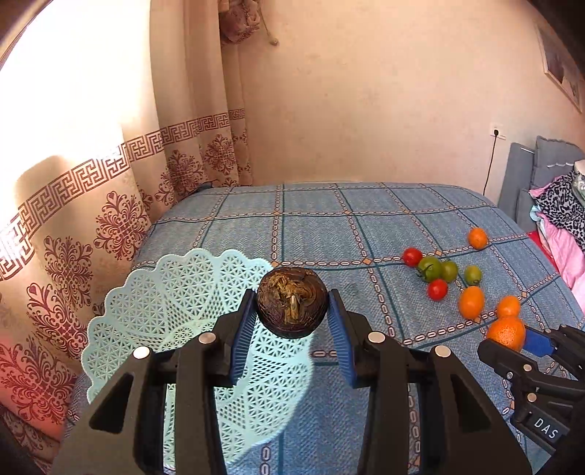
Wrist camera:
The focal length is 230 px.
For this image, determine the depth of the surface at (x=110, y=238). 306 mm
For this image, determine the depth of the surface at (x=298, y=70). 827 mm
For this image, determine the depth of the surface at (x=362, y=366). 68 mm
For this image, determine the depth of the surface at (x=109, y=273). 324 mm
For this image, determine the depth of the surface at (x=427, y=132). 929 mm
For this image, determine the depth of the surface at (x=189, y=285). 235 mm
